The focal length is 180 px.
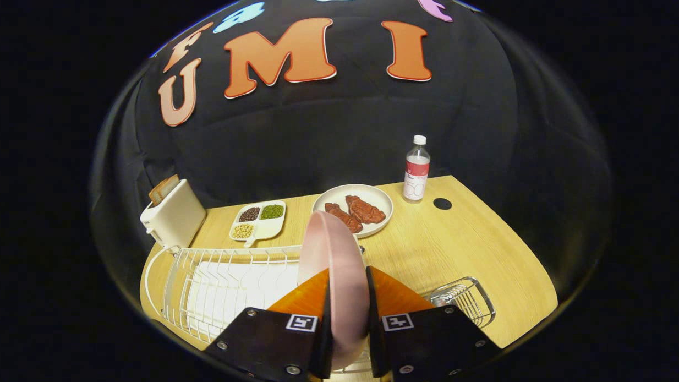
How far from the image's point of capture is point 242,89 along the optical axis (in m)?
0.388

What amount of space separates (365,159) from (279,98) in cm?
34.2

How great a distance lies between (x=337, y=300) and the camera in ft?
0.263

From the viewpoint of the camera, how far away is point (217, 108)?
0.408 metres

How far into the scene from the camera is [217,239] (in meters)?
0.378

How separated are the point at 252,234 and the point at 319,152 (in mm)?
329

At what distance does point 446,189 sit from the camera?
1.604 ft

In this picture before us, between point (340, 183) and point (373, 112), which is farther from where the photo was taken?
point (340, 183)

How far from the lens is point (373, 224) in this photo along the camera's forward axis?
38.7cm

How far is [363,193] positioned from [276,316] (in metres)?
0.436

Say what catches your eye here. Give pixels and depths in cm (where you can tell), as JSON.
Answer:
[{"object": "pink plate", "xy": [333, 255]}, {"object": "dish rack", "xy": [212, 282], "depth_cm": 25.2}]

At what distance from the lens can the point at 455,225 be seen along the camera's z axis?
35.5 cm

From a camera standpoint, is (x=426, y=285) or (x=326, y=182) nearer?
(x=426, y=285)

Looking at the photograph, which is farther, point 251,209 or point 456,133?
point 456,133

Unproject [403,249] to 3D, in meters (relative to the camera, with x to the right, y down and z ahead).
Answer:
(0.127, 0.133, 0.324)

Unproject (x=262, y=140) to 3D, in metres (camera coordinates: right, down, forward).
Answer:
(-0.235, -0.178, 0.495)

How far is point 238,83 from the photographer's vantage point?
1.218 feet

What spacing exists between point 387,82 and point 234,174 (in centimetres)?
59.6
